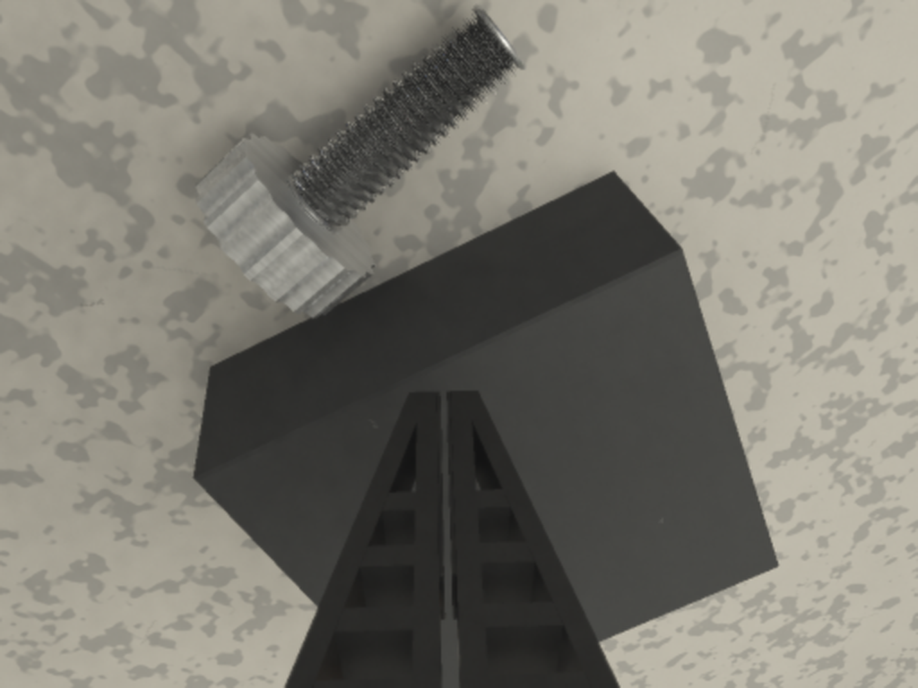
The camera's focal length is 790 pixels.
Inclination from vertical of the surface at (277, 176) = 0°
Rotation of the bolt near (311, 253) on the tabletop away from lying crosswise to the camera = 39°
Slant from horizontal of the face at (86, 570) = 0°
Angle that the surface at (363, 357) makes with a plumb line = 0°
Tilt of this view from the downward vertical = 35°
